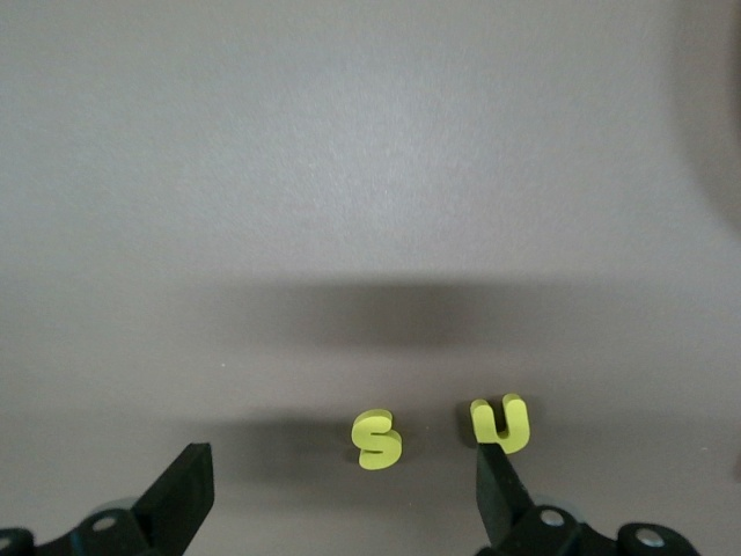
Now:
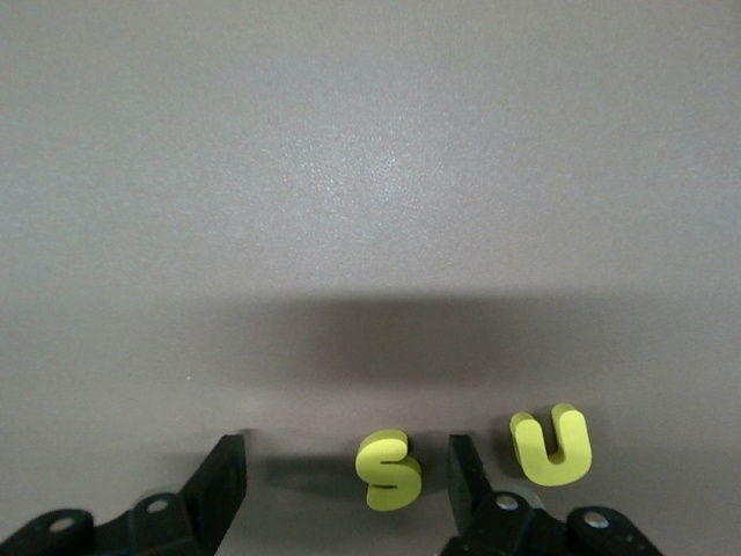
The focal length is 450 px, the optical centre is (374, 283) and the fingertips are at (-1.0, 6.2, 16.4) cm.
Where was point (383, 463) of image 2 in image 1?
[373, 434]
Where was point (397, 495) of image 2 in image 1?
[382, 458]
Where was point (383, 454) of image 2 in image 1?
[373, 427]
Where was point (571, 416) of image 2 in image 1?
[516, 403]
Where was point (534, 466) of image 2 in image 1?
[486, 440]
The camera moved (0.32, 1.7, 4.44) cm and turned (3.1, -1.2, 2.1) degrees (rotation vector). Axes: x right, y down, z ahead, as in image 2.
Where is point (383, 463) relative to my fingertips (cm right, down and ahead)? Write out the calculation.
Match in image 1: (373, 434)
Lens distortion: small
Corrected for the turn = (373, 434) rotated by (-3.1, 1.2, -2.1) degrees = (389, 461)
Disparity in x = 389 − 383 = 6 px, too small to triangulate
Depth by eye ≈ 15.0 cm
Right of the camera = (x − centre x) × depth ÷ focal length = (383 − 374) × 15.0 ÷ 450 = 0.3 cm
Down from the camera = (y − centre y) × depth ÷ focal length = (463 − 283) × 15.0 ÷ 450 = 6.0 cm
From the fingertips = (right, down, depth) − fingertips = (0.3, 6.0, 15.0) − (-1.0, 6.2, 16.4) = (1.3, -0.2, -1.4) cm
If I closed now, would that point be between the fingertips? yes
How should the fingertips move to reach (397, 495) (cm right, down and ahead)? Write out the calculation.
Match in image 1: (382, 458)
Lens distortion: small
Corrected for the turn = (382, 458) rotated by (-3.1, 1.2, -2.1) degrees = (399, 486)
Disparity in y = 486 − 495 = -9 px, too small to triangulate
Depth by eye ≈ 15.1 cm
Right of the camera = (x − centre x) × depth ÷ focal length = (397 − 374) × 15.1 ÷ 450 = 0.8 cm
Down from the camera = (y − centre y) × depth ÷ focal length = (495 − 283) × 15.1 ÷ 450 = 7.1 cm
From the fingertips = (right, down, depth) − fingertips = (0.8, 7.1, 15.1) − (-1.0, 6.2, 16.4) = (1.8, 0.9, -1.3) cm
If I closed now, would that point be between the fingertips? yes
